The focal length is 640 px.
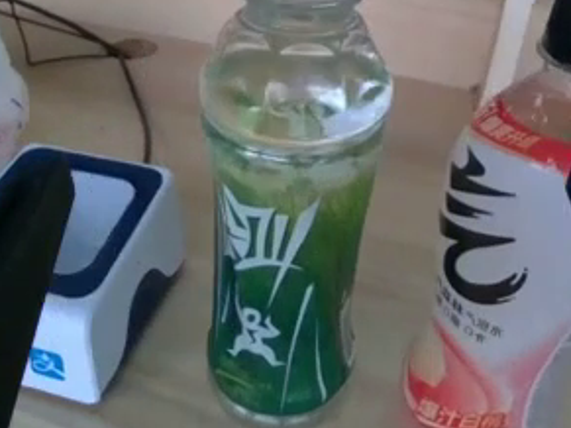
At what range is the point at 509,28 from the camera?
1.382 feet

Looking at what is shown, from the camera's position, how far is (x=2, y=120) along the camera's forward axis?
0.450 metres

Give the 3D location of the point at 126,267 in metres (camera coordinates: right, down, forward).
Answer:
(-0.075, 0.025, 0.308)

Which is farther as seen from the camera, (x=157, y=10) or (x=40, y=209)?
(x=157, y=10)

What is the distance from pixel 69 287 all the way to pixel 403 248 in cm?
20.3

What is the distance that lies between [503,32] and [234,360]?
0.284 metres

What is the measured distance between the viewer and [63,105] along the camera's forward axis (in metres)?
0.539

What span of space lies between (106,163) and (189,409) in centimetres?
13.8

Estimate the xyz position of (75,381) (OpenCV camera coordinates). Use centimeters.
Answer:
(-9.7, 7.7, 30.0)

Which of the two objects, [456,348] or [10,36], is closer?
[456,348]

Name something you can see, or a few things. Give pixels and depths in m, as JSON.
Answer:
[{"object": "green bottle", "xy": [285, 240], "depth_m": 0.229}]

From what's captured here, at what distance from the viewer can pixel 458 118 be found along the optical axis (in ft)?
1.716

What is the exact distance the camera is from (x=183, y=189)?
0.450m

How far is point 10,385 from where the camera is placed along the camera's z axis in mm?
95

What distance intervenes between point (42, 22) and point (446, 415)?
573 mm

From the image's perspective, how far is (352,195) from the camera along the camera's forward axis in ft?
0.733

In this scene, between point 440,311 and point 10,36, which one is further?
point 10,36

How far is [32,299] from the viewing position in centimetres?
10.2
